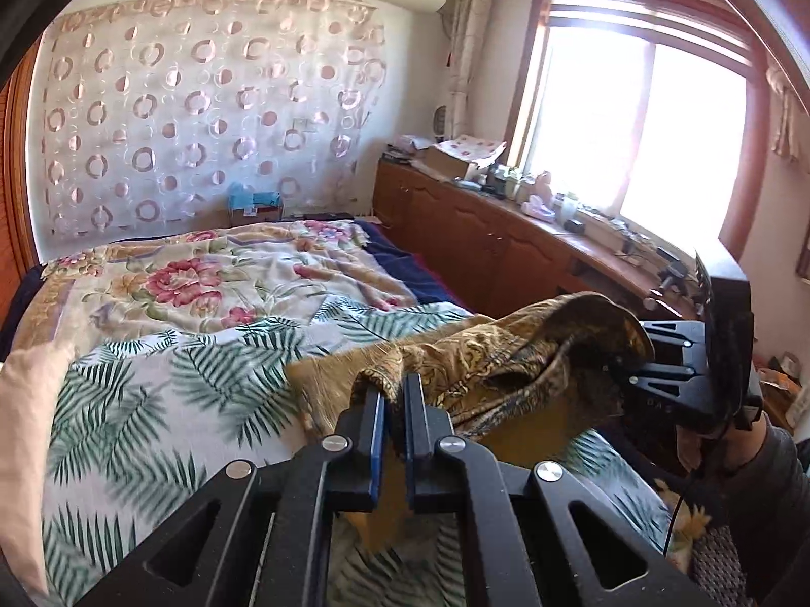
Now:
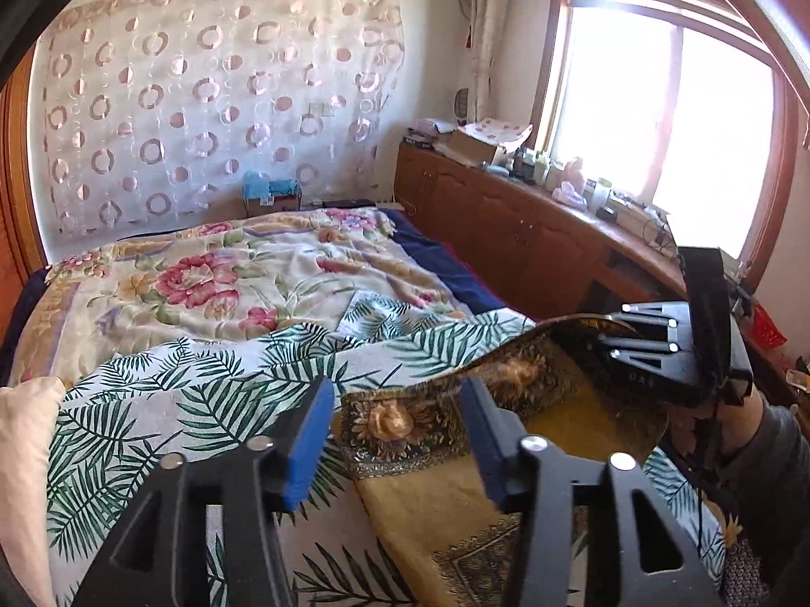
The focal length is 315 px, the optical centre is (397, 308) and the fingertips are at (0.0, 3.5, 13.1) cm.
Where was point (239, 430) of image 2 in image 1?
[216, 379]
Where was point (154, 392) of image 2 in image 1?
[151, 355]
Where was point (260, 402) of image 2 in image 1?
[234, 360]
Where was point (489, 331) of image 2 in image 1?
[428, 318]
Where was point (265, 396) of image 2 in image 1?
[238, 356]
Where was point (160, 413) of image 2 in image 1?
[156, 368]
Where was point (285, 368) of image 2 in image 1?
[256, 339]
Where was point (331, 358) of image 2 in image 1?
[292, 332]
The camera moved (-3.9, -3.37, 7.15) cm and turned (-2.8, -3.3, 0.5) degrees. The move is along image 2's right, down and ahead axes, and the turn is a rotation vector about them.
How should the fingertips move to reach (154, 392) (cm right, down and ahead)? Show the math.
Same point in image 1: (151, 355)
Lens distortion: too large to triangulate
Depth ≈ 20.2 cm
Right of the camera ≈ -20.7 cm
Down from the camera ≈ 7.2 cm
Offset = (right, down, depth) - fingertips = (-20.7, 7.2, 20.2) - (0.0, 3.5, 13.1) = (-20.7, 3.7, 7.1) cm
If I closed now, would that point be between the fingertips? no
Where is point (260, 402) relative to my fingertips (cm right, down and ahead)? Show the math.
Same point in image 1: (234, 360)
Lens distortion: large, but it mostly cancels out here
Corrected for the turn = (234, 360) rotated by (2.8, 3.3, -0.5) degrees = (258, 344)
Parallax in y = 344 - 402 = -58 px
Pixels from centre = 344 - 308 = 36 px
Depth = (focal length × move down - pixels from centre × move ahead) / parallax = (315 × (-3.37) - 36 × 7.15) / (-58) = (-1061.55 - 257.4) / (-58) = -1318.95 / (-58) = 22.7 cm
Right of the camera ≈ -11.0 cm
Down from the camera ≈ 7.6 cm
Offset = (right, down, depth) - fingertips = (-11.0, 7.6, 22.7) - (0.0, 3.5, 13.1) = (-11.0, 4.1, 9.6) cm
If I closed now, would that point be between the fingertips? no
